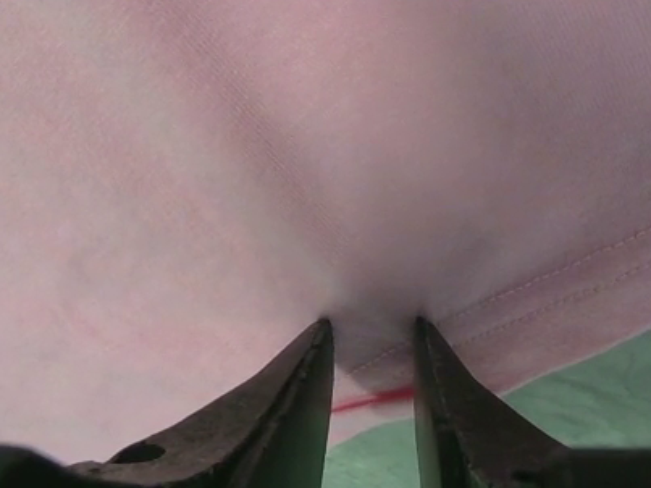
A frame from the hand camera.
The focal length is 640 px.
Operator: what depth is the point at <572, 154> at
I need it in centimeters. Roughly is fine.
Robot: Around 11 cm.
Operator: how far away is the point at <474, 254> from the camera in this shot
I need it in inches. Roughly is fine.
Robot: Roughly 5 in.
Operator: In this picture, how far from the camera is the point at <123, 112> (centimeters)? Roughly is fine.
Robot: I'd estimate 12 cm.
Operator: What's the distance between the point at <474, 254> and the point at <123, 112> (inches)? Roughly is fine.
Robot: My estimate is 3 in.
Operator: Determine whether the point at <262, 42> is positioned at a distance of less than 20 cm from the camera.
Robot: Yes
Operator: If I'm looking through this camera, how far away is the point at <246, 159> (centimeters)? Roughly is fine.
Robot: 12 cm.
